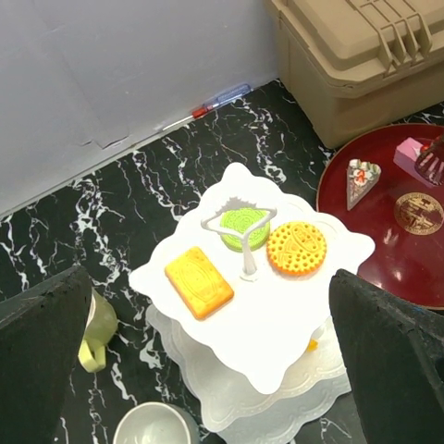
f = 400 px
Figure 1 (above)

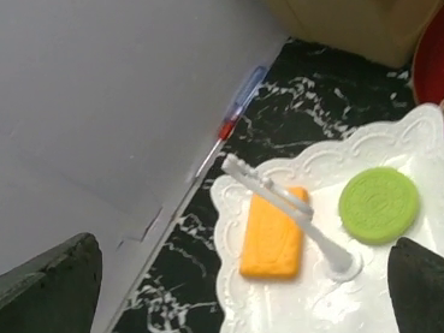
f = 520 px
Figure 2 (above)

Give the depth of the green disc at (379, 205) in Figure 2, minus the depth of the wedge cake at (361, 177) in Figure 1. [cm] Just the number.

-31.3

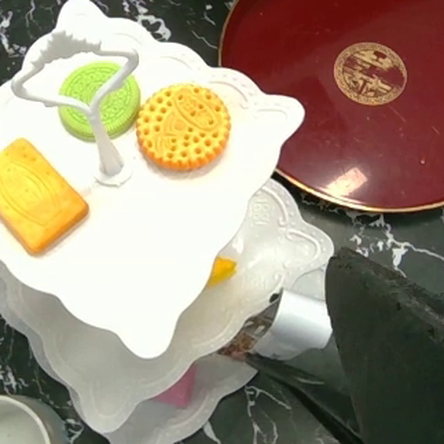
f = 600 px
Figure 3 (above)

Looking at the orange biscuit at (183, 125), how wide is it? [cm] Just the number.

4.7

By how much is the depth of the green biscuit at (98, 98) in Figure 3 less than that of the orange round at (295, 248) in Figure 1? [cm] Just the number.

7.0

